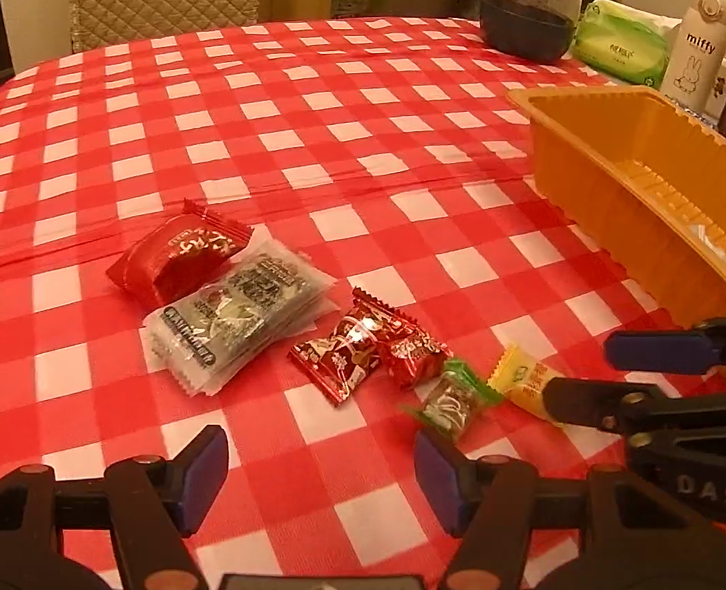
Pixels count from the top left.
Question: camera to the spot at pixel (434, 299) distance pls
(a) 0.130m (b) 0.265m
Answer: b

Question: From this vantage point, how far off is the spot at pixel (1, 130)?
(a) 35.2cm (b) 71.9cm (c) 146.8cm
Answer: a

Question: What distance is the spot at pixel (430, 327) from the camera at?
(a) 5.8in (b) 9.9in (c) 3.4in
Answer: b

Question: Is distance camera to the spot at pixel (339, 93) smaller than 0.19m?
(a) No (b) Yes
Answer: a

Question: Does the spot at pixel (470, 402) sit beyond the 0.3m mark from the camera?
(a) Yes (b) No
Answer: b

